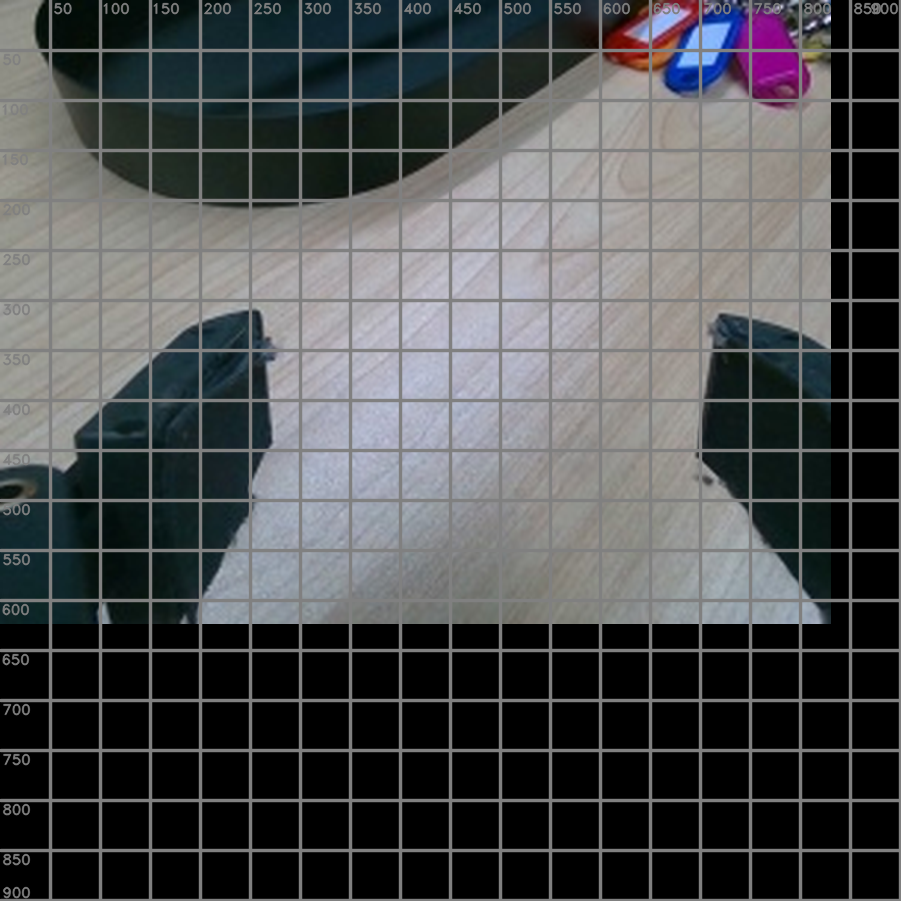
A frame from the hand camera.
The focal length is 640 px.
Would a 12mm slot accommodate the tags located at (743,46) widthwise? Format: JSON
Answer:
{"value": false}
